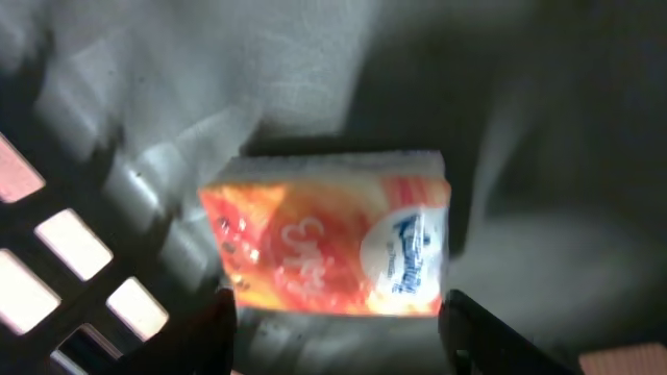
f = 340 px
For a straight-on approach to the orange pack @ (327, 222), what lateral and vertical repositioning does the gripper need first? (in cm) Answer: Adjust 0.1 cm left and 2.5 cm up.
